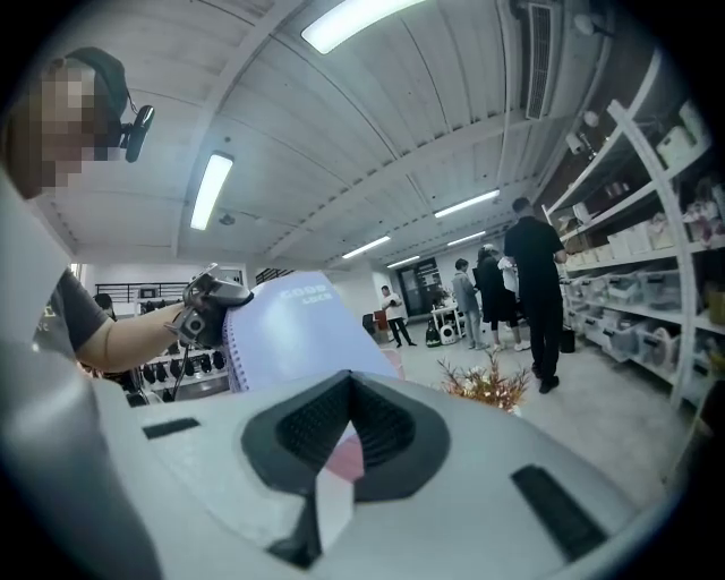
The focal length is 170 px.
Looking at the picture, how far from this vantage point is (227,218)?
5.597 ft

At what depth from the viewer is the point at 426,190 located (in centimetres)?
265.8

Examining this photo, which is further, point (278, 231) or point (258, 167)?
point (278, 231)

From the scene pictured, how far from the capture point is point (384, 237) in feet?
11.275

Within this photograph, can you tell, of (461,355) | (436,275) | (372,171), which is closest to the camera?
(372,171)

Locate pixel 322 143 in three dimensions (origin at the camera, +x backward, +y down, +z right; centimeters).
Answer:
(-146.6, -155.8, -33.8)

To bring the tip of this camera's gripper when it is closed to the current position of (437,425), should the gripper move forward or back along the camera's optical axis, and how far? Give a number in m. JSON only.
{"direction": "back", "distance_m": 0.047}

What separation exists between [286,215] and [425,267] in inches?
181.07

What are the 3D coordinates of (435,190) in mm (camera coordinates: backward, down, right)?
(-2682, -1811, 1473)

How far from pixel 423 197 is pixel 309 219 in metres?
2.124

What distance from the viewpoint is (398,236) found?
14.618 ft

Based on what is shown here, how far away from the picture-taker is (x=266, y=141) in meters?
1.246

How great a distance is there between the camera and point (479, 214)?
3.821m

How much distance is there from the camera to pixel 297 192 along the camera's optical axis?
2.137 meters

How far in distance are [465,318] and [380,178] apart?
281.9 centimetres

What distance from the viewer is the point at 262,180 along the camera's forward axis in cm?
174.0

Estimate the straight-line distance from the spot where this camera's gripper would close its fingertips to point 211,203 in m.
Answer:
2.149

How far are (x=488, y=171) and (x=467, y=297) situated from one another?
2.271 m

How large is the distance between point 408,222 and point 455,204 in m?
1.327

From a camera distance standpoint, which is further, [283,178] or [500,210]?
[500,210]

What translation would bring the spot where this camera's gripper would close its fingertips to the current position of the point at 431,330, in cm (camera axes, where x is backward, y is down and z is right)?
(-360.0, 86.5, 177.7)

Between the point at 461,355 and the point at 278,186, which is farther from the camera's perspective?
the point at 461,355

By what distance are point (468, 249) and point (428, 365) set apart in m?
4.319

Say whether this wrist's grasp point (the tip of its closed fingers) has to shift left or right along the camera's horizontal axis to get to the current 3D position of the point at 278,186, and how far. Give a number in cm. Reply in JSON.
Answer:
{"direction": "left", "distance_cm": 98.3}

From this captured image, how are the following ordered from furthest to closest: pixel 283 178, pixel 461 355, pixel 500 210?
pixel 500 210 → pixel 461 355 → pixel 283 178

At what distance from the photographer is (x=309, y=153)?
1.562 m

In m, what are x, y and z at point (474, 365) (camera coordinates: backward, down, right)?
(-2.121, 1.111, 1.776)
